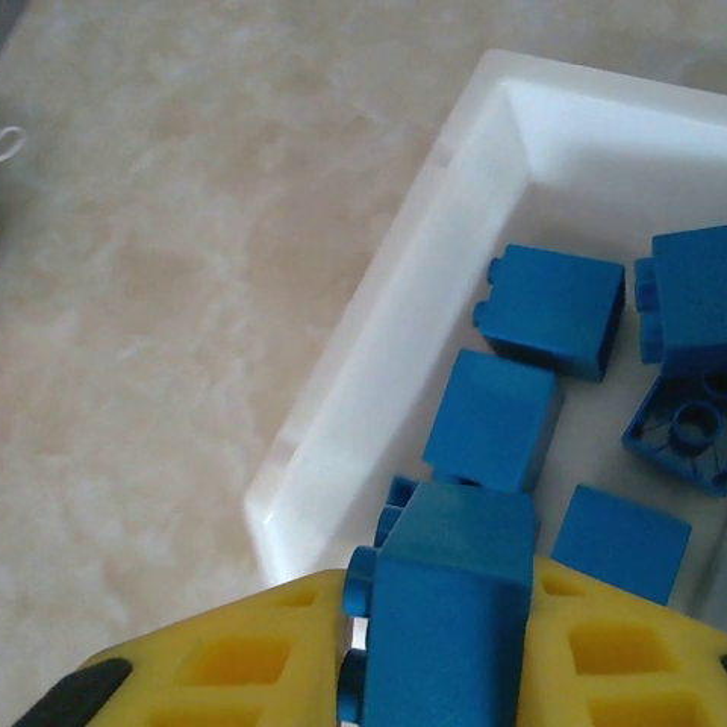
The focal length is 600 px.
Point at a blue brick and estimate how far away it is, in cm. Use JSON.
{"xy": [450, 568], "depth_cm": 7.2}
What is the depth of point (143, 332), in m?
0.29
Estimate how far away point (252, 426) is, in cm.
25.2
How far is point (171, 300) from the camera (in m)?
0.28
